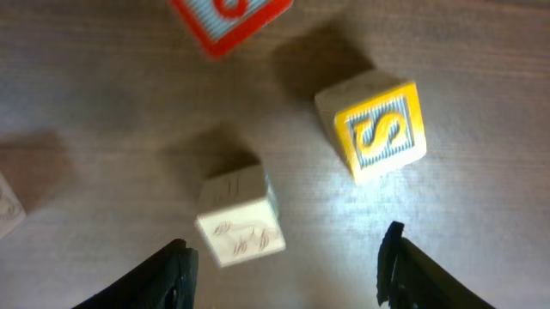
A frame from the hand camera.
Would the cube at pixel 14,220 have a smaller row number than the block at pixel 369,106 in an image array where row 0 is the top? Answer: No
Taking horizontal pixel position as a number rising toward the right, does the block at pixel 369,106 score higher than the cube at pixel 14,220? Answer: Yes
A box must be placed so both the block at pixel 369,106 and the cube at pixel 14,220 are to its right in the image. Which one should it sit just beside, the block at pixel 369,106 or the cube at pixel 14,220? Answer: The cube
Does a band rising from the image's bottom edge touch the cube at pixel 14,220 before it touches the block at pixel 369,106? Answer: Yes
